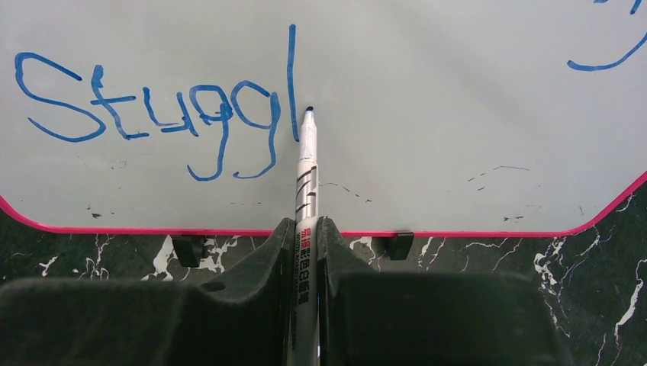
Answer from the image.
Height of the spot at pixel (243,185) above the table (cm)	6.1
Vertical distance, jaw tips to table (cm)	12.3
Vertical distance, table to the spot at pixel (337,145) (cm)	9.2
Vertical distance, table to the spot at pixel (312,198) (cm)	12.8
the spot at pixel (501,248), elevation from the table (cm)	0.0
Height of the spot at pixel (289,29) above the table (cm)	14.1
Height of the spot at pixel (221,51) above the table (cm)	13.0
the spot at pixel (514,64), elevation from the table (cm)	13.8
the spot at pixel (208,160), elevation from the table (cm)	7.7
